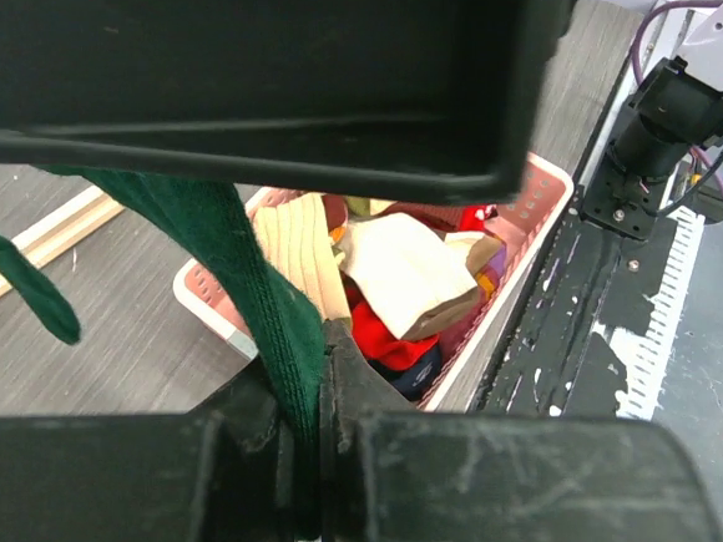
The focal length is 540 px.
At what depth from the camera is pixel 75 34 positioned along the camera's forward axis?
0.176 ft

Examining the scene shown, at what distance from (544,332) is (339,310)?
211 millimetres

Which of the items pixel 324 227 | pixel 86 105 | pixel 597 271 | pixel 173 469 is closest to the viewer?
pixel 173 469

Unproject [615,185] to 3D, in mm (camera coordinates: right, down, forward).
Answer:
(262, -90, 579)

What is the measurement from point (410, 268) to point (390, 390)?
0.329 meters

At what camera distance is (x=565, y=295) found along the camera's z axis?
1.708ft

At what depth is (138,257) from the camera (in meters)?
0.489

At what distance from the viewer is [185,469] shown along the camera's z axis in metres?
0.032

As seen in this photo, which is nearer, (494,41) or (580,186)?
(494,41)

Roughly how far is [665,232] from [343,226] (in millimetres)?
344

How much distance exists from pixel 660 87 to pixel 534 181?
0.445 ft

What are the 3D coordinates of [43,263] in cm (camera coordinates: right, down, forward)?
(-28.8, -0.7, 46.2)

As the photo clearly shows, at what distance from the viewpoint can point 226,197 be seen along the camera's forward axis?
8.3cm

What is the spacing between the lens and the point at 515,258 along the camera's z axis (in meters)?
0.489

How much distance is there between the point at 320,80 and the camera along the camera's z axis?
5.7cm

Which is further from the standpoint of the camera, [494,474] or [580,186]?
[580,186]

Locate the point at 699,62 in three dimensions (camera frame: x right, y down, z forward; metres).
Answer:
(0.277, -0.172, 0.461)

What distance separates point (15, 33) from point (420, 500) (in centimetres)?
5.9

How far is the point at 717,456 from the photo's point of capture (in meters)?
0.463

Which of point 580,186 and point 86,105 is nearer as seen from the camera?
point 86,105

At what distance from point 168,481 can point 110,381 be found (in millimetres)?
454

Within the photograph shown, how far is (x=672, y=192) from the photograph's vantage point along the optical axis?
590mm

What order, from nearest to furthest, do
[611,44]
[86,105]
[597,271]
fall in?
[86,105] < [597,271] < [611,44]
